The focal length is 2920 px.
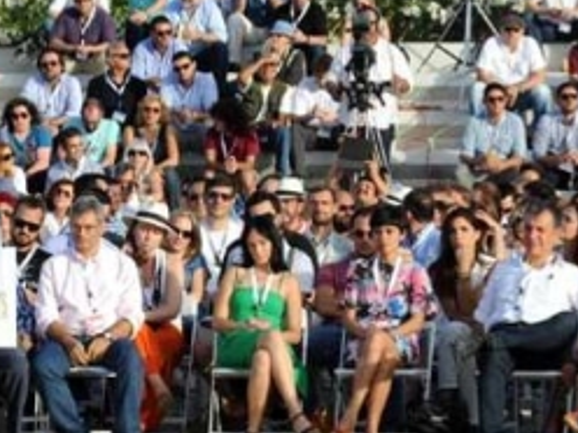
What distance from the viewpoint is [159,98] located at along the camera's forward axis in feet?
68.9

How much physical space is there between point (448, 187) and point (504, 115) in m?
2.66

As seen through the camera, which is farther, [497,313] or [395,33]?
[395,33]

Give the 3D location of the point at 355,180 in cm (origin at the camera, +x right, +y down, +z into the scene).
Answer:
(42, -23, 1866)

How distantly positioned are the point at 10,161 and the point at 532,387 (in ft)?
17.9

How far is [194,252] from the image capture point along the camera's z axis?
17.0 m

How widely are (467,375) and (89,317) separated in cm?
210

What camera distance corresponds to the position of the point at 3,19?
26656 millimetres

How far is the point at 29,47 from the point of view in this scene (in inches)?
972

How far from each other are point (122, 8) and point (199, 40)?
11.6ft

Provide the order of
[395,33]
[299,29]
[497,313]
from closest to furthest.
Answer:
[497,313]
[299,29]
[395,33]

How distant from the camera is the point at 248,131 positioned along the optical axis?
2102 cm

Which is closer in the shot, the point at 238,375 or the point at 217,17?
the point at 238,375

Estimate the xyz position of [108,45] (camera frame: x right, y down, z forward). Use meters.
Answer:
(-1.42, -1.34, 22.90)

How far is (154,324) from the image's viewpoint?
16.3m

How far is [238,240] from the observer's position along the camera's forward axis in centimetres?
1593

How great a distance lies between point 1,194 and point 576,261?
4658mm

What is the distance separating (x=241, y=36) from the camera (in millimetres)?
22892

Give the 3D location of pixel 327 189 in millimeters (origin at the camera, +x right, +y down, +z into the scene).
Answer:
(235, -164, 17853)

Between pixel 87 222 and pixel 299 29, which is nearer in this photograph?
pixel 87 222

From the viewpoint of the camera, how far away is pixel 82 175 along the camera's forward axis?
18928 millimetres

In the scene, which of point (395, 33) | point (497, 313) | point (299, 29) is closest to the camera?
point (497, 313)

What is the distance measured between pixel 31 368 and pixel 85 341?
0.33 m
